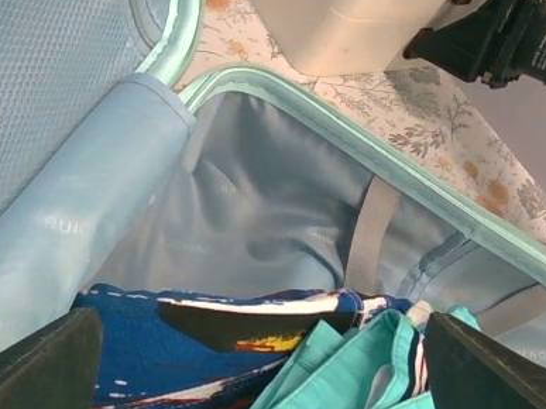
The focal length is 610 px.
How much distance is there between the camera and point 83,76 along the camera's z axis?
0.306m

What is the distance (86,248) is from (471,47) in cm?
45.4

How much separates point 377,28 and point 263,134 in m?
0.232

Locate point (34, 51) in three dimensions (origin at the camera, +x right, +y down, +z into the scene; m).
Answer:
(-0.104, -0.067, 0.270)

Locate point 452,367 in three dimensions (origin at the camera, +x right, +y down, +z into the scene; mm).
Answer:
(38, 34, 125)

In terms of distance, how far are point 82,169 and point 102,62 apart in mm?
71

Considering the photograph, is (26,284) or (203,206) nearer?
(26,284)

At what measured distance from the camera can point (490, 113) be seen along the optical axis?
2.530ft

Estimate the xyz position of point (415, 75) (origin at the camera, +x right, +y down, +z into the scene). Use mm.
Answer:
(162, -146, 701)

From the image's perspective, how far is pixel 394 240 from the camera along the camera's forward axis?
1.446 feet

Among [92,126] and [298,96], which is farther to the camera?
[298,96]

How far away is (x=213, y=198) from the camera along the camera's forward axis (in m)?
0.454

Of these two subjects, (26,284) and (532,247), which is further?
(532,247)

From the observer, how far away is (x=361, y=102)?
630mm

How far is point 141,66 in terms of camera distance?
344 mm

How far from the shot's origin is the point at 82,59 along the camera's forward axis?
305 mm

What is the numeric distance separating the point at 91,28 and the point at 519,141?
0.606 meters

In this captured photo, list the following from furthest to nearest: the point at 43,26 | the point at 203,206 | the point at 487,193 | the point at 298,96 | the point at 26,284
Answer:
the point at 487,193
the point at 203,206
the point at 298,96
the point at 43,26
the point at 26,284

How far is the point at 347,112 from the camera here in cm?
61.1

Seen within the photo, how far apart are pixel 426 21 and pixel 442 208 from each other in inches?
10.77

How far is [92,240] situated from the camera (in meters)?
0.270

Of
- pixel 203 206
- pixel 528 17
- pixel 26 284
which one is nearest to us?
pixel 26 284

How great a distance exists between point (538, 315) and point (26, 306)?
363 mm
